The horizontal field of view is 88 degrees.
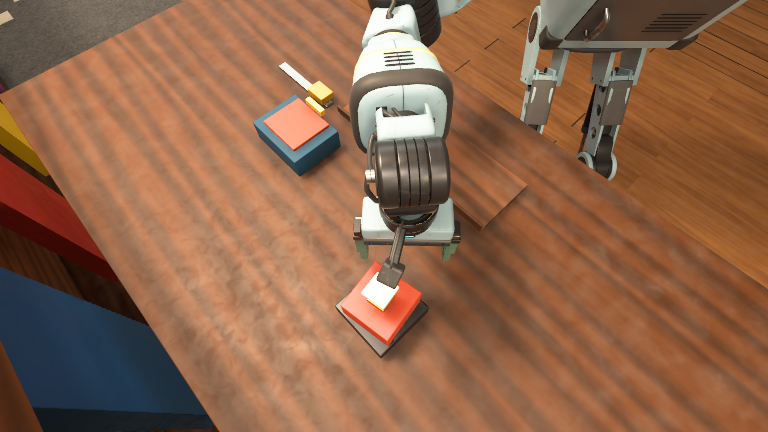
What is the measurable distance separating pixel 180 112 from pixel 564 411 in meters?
0.939

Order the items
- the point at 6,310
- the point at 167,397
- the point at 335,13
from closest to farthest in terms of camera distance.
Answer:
the point at 6,310
the point at 167,397
the point at 335,13

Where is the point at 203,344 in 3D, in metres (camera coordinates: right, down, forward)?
(-0.295, 0.210, 0.649)

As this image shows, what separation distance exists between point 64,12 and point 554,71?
107.91 inches

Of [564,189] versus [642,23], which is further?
[642,23]

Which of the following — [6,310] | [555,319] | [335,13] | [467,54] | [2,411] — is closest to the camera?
[2,411]

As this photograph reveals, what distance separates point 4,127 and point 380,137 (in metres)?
1.274

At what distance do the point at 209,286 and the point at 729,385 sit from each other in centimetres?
84.9

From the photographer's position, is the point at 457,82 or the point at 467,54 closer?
the point at 457,82

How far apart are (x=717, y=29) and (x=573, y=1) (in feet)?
6.887

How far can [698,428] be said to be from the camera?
22.85 inches

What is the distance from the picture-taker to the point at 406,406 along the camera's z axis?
601 mm

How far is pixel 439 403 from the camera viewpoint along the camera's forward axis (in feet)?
1.975

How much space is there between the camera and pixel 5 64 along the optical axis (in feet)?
6.929

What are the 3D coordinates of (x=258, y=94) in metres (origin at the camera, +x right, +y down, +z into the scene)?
(-0.286, -0.277, 0.904)

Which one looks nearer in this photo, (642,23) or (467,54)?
(642,23)

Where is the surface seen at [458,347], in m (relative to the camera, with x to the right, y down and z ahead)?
(0.120, 0.212, 0.639)

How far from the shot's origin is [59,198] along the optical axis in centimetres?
106.2

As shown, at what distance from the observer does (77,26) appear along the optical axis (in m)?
2.245

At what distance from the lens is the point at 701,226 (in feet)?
5.341

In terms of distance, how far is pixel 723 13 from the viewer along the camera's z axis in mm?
795

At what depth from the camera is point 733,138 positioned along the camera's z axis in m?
1.831

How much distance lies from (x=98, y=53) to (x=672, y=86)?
2.388 meters
